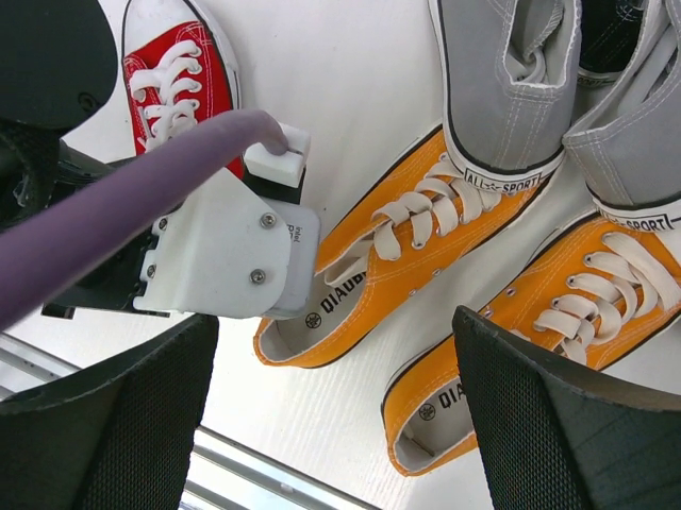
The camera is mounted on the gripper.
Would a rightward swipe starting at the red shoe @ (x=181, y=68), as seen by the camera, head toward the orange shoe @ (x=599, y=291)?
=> yes
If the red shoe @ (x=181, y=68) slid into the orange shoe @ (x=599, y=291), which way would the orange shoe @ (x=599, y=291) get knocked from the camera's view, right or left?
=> right
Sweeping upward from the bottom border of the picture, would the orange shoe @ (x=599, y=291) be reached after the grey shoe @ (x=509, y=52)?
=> no
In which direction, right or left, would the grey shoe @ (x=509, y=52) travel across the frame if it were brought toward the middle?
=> left
